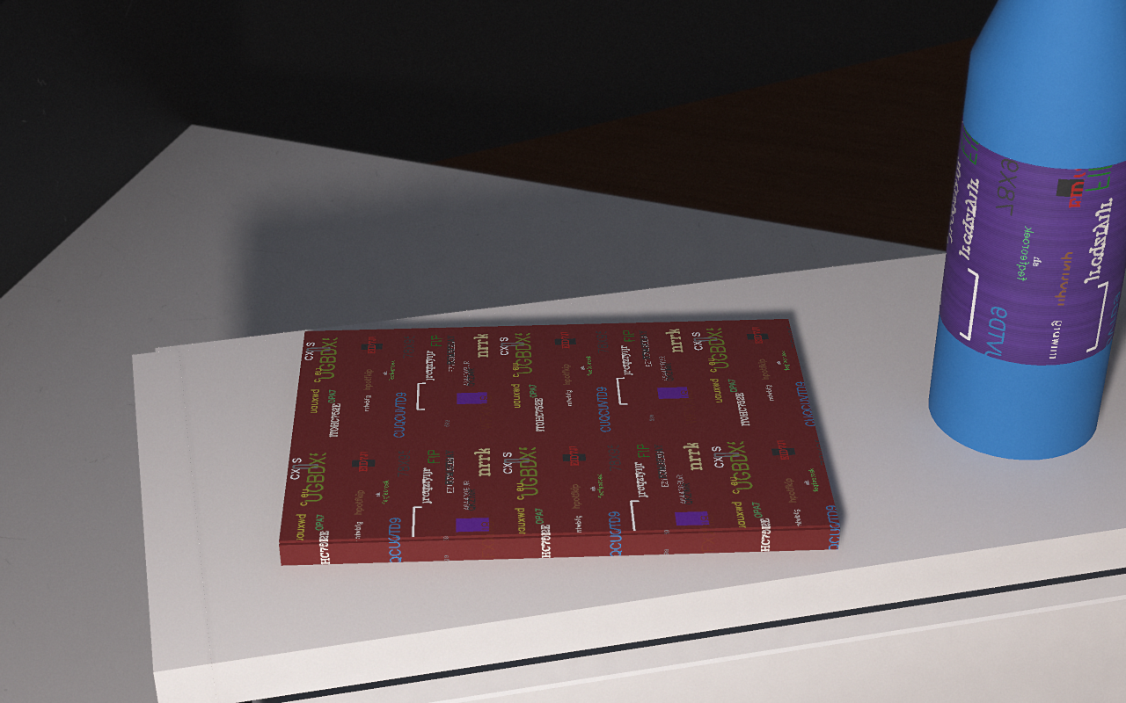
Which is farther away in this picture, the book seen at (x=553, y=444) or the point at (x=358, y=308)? The point at (x=358, y=308).
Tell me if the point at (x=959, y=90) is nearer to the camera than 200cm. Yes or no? No.
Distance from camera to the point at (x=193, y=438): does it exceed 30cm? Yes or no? Yes.
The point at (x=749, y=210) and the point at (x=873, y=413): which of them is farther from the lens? The point at (x=749, y=210).
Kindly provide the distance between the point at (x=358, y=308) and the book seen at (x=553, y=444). 64.6cm.
